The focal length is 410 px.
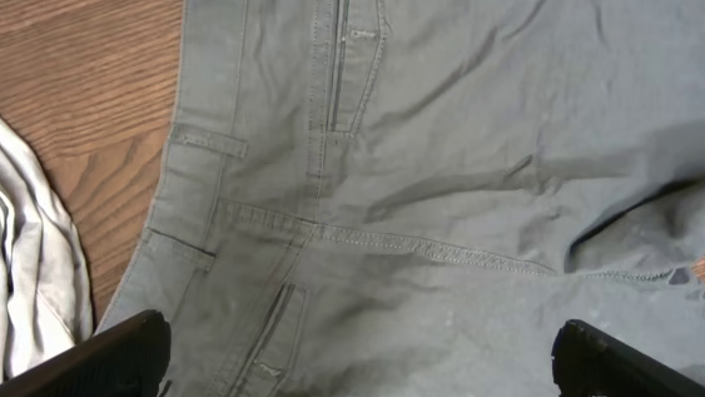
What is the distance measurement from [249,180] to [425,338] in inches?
6.79

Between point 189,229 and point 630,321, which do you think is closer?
point 189,229

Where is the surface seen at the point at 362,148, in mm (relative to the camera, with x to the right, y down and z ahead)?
(7, -35, 286)

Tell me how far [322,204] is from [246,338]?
11.2 cm

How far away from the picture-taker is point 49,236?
10.37 inches

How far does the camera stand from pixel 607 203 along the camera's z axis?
29.9 cm

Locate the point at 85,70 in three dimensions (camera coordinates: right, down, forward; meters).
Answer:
(-0.177, -0.085, 0.272)

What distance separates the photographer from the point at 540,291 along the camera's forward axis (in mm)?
304

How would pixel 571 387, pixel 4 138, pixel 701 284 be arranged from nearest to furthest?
pixel 571 387 → pixel 4 138 → pixel 701 284

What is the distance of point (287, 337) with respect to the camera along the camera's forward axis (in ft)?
0.980

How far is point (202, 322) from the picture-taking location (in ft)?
0.966

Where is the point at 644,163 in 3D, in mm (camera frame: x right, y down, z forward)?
(220, -27, 297)

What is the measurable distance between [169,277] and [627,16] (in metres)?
0.379

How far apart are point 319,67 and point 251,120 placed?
0.197 ft

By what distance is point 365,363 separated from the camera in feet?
0.996

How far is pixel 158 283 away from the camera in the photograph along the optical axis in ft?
0.951

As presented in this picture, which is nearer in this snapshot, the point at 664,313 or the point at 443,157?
the point at 443,157

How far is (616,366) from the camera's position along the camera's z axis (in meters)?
0.073

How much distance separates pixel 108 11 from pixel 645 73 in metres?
0.380

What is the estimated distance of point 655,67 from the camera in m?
0.289

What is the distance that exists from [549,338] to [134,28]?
0.371 meters

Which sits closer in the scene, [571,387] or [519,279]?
[571,387]

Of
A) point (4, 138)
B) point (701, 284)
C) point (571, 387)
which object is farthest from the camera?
point (701, 284)
